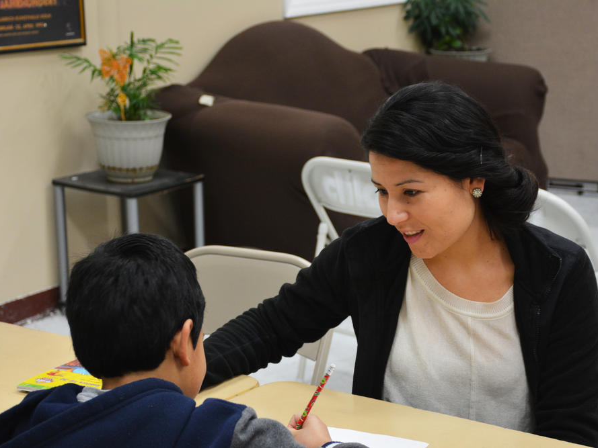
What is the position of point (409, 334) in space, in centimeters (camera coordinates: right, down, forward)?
(20, 20, 142)

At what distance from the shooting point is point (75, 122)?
3.14m

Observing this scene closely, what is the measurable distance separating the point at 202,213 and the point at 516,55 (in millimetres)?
2874

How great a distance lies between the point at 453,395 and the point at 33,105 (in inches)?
84.8

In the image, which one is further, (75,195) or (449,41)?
(449,41)

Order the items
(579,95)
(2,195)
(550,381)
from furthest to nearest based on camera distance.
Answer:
(579,95) > (2,195) > (550,381)

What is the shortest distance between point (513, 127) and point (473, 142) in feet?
9.80

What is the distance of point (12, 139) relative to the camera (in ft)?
9.51

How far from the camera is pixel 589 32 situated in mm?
4875

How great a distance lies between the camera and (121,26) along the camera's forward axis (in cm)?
325

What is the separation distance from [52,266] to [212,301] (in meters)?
1.59

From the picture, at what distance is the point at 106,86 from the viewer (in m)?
3.20

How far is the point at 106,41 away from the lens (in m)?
3.20

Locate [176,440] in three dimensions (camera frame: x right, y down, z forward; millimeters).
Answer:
(-126, 224, 808)

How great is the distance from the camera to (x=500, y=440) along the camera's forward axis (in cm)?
113

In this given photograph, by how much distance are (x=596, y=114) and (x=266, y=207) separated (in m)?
2.73

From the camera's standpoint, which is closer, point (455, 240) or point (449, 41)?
point (455, 240)

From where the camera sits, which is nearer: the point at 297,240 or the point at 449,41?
the point at 297,240

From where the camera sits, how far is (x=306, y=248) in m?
3.13

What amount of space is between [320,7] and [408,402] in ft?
11.1

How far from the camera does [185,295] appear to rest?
3.01ft

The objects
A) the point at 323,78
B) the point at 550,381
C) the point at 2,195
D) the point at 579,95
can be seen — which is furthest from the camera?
the point at 579,95

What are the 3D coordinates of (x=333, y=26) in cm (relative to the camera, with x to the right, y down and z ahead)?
(20, -115, 456)
